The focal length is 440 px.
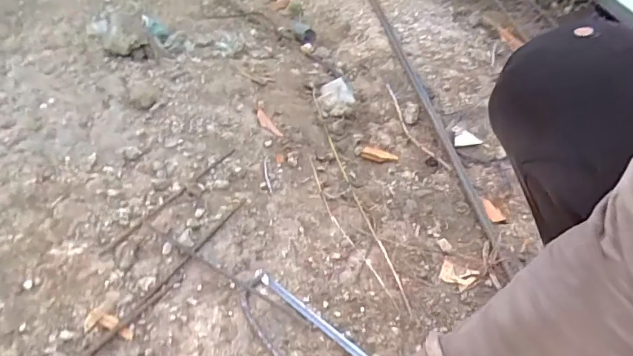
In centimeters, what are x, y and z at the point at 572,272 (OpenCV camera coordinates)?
(17.8, 6.6, 31.4)

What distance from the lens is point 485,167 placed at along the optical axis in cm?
84.1

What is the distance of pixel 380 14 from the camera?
1319mm

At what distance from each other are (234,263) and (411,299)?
267mm

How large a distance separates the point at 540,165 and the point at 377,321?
325mm

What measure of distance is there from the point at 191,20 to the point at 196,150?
0.63 meters

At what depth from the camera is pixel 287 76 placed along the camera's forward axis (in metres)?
1.10

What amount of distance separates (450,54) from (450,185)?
479 mm

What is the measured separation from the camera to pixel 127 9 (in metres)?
1.30

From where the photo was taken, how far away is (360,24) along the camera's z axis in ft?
4.27

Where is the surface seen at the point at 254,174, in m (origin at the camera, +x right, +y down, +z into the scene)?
(-0.114, -0.007, 0.812)

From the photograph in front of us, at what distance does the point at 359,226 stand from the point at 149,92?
539 millimetres

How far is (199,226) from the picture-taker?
0.71 meters

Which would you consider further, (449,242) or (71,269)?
(449,242)

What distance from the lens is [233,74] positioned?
3.391ft

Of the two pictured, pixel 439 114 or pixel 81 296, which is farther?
pixel 439 114

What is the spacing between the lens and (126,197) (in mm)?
748

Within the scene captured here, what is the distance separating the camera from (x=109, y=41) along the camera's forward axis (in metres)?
1.01

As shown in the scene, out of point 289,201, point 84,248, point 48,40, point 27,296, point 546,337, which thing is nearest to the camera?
point 546,337

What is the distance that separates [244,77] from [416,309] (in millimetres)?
670

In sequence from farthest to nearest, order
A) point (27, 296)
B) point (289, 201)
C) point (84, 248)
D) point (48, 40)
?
1. point (48, 40)
2. point (289, 201)
3. point (84, 248)
4. point (27, 296)

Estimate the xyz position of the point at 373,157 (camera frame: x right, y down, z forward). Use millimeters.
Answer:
(114, -41, 897)
